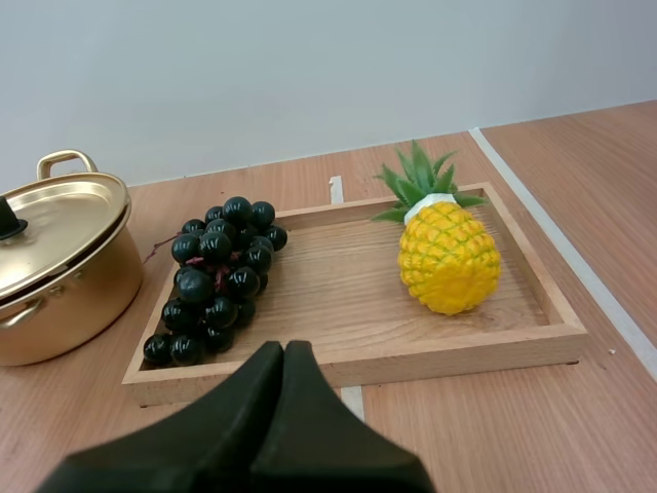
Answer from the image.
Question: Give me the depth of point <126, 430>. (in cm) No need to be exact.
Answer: 24 cm.

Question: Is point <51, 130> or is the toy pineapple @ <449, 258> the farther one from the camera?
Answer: Point <51, 130>.

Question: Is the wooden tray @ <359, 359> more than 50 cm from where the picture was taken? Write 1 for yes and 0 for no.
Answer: 0

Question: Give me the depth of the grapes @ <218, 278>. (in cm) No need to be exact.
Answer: 25 cm.

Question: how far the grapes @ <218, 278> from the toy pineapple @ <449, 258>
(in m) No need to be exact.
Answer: 0.14 m.

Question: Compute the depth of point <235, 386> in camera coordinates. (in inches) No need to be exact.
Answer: 3 in.

